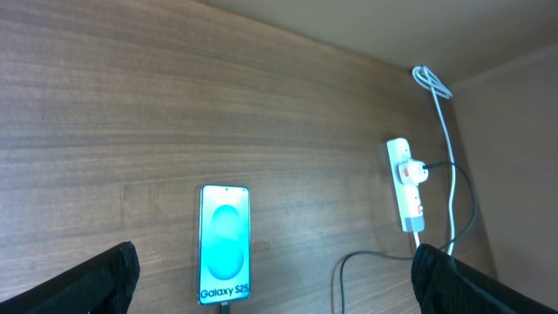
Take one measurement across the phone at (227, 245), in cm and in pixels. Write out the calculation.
Real size ≈ 6.8 cm
Edges: (199, 245), (249, 245)
Size in pixels = 249 - 199 = 50 px
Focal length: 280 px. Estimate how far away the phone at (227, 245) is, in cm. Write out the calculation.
Distance = focal length * real size / size in pixels = 280 * 6.8 / 50 = 38.1 cm
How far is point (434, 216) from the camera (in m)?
0.688
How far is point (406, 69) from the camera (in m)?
0.779
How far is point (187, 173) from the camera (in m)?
0.367
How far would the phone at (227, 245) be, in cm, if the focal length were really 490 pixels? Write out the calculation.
Distance = focal length * real size / size in pixels = 490 * 6.8 / 50 = 66.6 cm
